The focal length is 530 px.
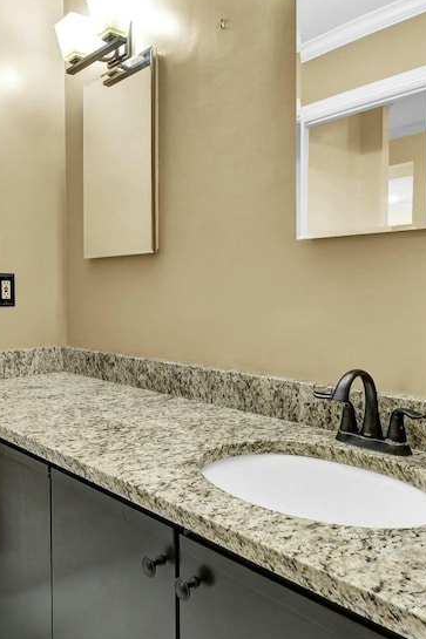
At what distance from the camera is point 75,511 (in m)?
1.05

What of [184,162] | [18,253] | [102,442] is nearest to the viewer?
[102,442]

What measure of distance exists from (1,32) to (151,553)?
1.90 meters

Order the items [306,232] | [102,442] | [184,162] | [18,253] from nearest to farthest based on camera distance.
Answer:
[102,442] → [306,232] → [184,162] → [18,253]

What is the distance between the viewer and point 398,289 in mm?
1189

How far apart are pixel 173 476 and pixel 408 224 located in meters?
0.70

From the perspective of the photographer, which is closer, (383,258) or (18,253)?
(383,258)

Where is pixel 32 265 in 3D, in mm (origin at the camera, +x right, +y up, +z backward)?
(-711, 212, -2001)

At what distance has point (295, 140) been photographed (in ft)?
4.40

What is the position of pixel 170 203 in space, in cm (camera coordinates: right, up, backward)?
(-14, 37, -167)

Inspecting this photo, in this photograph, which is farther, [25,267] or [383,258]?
[25,267]

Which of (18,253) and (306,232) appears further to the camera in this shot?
(18,253)

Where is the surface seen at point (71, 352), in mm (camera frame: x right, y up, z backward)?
(-570, -130, -2059)

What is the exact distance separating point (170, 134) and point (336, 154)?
623mm

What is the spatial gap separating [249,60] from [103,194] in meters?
0.71

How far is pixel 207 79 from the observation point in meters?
1.55

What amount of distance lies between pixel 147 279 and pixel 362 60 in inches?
35.7

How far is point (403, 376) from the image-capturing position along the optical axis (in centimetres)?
119

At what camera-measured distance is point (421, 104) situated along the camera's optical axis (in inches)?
43.5

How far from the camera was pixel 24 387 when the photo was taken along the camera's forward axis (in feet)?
5.64

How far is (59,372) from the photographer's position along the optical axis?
6.73ft

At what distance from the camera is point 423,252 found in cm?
115

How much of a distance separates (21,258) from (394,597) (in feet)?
5.72
